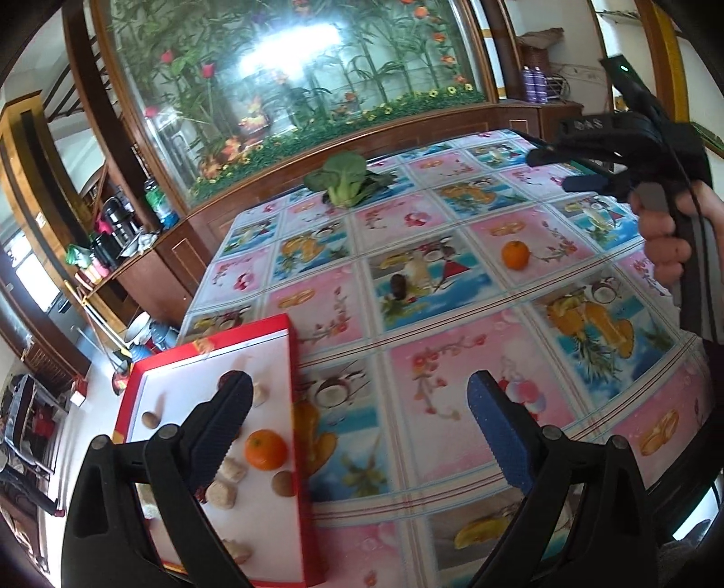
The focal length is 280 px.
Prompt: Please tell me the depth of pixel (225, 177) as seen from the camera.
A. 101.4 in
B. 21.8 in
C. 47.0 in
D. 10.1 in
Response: C

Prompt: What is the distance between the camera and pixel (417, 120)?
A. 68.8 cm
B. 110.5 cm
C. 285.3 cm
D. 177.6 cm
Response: B

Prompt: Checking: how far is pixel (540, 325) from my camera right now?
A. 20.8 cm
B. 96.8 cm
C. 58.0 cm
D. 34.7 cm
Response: A

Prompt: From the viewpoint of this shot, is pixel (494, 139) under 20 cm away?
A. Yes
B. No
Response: B

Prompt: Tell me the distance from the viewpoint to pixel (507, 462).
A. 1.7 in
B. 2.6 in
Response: B

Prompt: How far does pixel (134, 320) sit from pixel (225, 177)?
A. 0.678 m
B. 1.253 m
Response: B

